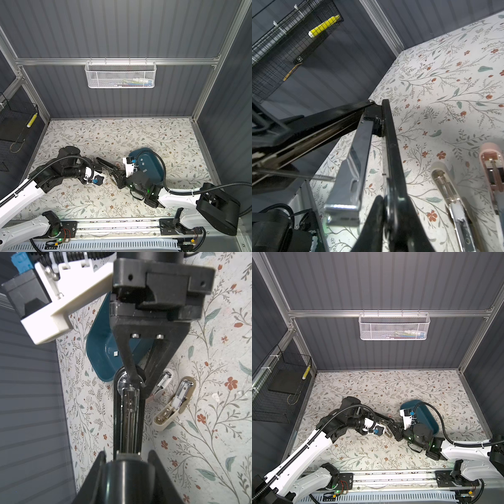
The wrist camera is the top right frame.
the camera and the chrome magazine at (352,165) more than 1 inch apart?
Yes
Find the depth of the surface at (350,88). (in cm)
68 centimeters
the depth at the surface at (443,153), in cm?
25 centimeters
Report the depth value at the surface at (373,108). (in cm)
15 centimeters
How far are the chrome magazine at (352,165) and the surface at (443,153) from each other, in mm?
217 millimeters
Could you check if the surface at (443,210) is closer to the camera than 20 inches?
Yes
